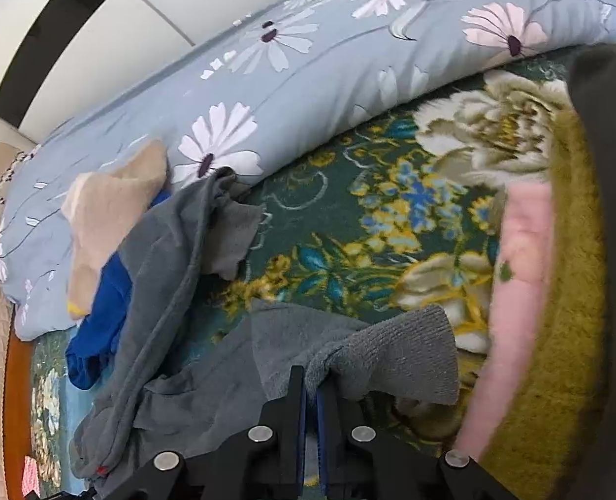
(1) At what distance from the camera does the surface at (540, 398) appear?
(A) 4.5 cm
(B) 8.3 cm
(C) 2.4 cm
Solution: (B)
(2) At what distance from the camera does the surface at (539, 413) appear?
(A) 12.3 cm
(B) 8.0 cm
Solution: (B)
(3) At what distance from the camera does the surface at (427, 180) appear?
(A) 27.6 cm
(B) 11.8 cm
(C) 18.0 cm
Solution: (A)
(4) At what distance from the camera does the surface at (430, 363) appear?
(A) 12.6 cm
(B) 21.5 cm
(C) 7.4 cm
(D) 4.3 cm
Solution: (A)
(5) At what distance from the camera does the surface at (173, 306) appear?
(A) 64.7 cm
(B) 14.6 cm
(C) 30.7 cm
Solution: (C)
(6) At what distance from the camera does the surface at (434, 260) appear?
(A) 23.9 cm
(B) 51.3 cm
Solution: (A)
